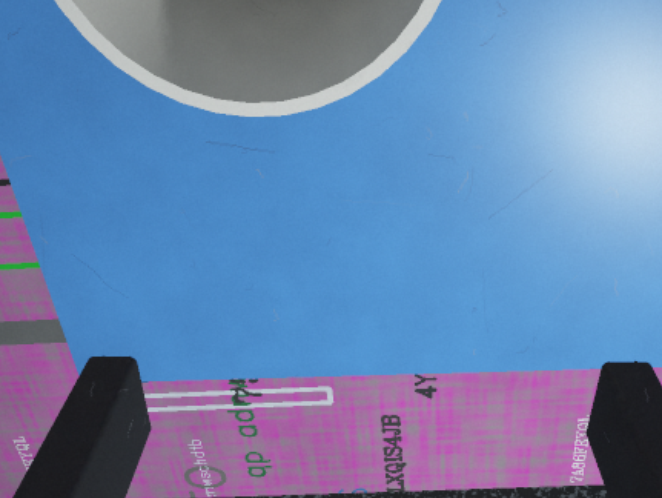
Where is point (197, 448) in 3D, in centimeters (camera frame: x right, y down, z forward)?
(-6.6, 9.9, 34.6)

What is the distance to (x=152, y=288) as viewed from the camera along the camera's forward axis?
29.7 centimetres

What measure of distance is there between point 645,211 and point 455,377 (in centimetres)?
10.9

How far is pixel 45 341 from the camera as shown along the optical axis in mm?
316

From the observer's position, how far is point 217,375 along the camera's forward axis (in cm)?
32.0

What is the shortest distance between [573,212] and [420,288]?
0.225ft

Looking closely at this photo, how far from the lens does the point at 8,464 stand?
0.359 metres

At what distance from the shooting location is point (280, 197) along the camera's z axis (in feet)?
0.890

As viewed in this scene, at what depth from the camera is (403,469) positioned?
0.346 m

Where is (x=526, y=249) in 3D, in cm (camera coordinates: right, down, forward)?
(7.9, 0.0, 27.7)

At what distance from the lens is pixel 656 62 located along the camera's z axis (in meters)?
0.236

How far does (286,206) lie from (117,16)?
132 mm

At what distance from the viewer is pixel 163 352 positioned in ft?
1.033

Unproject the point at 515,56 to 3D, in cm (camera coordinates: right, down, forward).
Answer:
(6.4, -6.6, 23.8)

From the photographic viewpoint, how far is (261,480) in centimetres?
35.5
